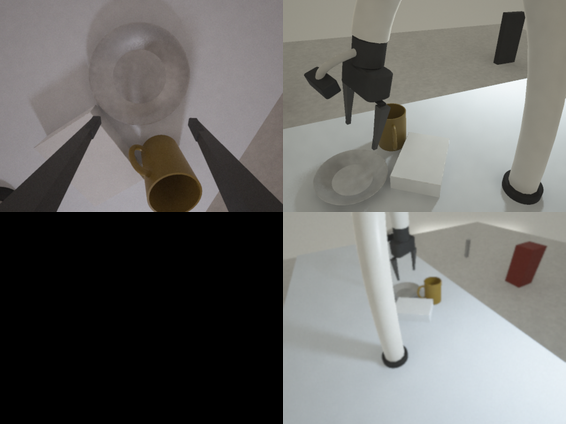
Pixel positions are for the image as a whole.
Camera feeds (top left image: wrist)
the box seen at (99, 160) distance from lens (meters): 0.255
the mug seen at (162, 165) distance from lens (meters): 0.212
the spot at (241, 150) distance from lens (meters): 0.326
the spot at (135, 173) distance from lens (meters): 0.270
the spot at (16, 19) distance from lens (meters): 0.219
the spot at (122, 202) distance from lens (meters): 0.341
